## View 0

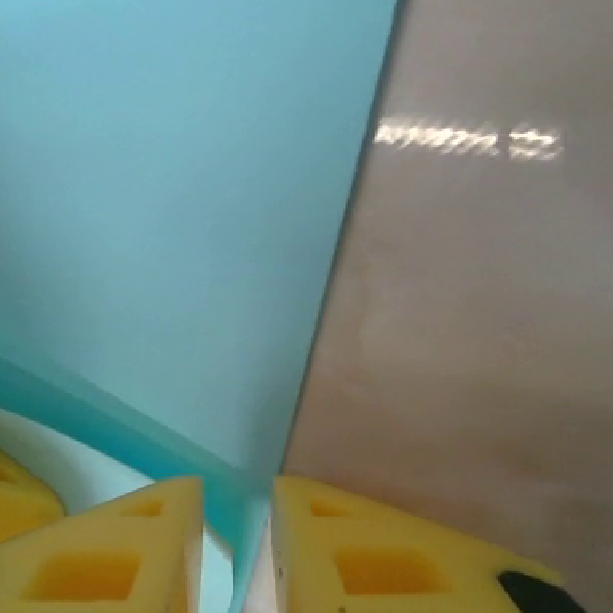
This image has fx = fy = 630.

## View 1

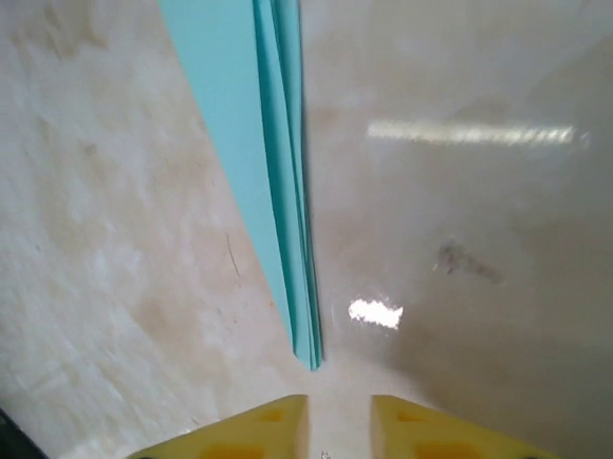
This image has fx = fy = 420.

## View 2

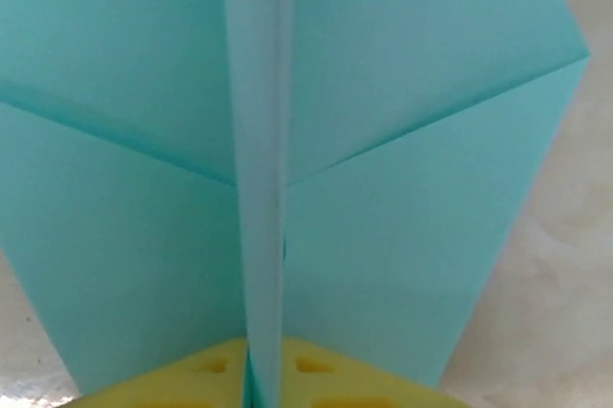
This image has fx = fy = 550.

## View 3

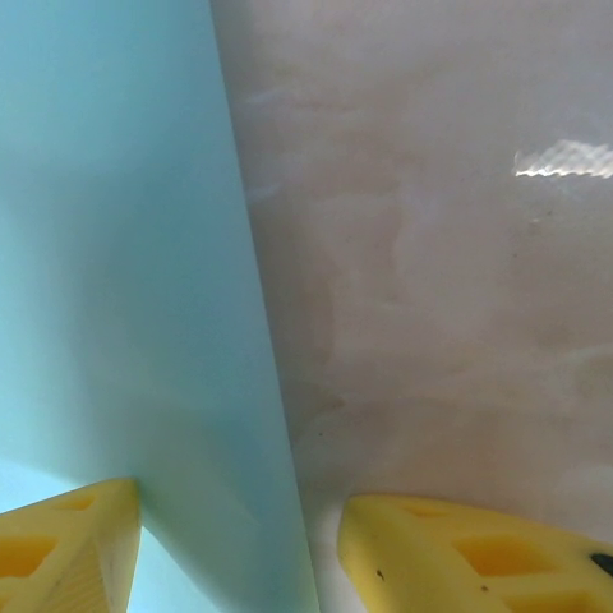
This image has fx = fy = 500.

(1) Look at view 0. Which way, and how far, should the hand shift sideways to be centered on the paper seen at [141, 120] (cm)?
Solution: That's 1.5 cm to the left.
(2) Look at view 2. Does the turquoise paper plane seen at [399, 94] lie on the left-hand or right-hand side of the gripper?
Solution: right
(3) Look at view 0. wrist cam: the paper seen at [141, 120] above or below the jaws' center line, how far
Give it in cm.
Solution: Around 5.1 cm up, I think.
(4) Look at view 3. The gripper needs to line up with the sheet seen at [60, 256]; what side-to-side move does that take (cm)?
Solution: Approximately 3.0 cm to the left.
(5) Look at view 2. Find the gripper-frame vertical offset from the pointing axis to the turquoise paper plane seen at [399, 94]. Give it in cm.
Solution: Just 4.3 cm up.
